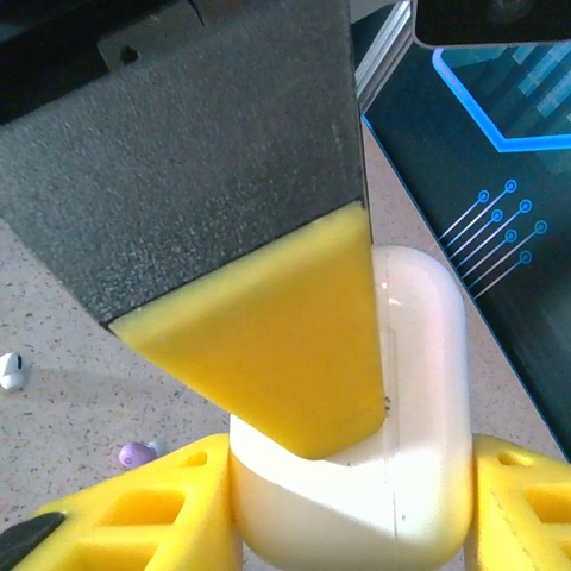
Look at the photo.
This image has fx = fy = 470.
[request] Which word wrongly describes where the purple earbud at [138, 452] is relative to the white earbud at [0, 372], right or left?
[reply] left
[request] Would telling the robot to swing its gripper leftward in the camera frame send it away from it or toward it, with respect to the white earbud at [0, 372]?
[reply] toward it
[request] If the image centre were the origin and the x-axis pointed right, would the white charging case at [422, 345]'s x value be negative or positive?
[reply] positive
